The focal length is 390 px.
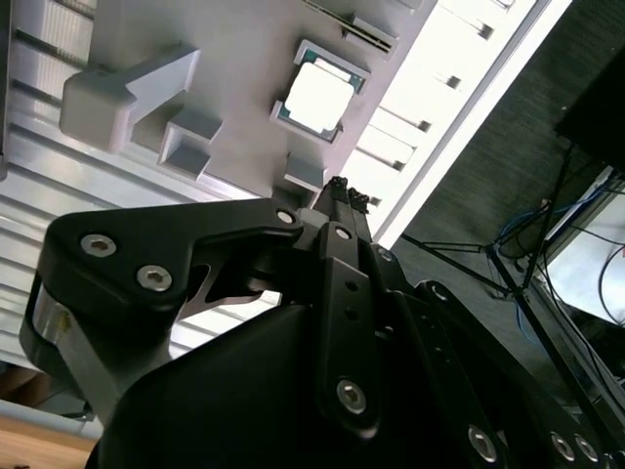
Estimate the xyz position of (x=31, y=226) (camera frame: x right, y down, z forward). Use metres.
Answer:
(-0.281, -0.006, 0.386)

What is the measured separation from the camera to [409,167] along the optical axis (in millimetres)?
342

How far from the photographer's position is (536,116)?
44.87 inches

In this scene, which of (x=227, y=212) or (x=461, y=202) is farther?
(x=461, y=202)

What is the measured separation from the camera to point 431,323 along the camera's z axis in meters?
0.09

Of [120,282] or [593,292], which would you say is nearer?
[120,282]

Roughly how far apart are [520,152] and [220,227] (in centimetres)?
132.3

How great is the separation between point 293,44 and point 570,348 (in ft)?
3.92

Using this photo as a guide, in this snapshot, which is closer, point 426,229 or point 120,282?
point 120,282

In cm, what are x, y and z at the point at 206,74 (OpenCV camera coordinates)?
(-8.1, -12.2, 29.9)

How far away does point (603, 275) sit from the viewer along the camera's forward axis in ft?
4.18

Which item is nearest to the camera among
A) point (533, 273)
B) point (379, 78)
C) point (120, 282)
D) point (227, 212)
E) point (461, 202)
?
point (120, 282)

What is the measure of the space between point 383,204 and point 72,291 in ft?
1.04

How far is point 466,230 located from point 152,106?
1304mm

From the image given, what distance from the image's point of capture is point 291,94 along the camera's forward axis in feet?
0.95

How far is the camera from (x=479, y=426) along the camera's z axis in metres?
0.07

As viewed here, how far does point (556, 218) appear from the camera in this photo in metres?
1.09

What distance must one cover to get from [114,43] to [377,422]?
1.072 ft

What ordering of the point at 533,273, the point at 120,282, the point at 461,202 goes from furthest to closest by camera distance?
1. the point at 461,202
2. the point at 533,273
3. the point at 120,282

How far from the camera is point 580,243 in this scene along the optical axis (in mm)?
1208

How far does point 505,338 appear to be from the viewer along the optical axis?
5.341 feet

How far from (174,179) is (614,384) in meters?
1.14

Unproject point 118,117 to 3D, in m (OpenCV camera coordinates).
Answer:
(-0.089, -0.053, 0.178)
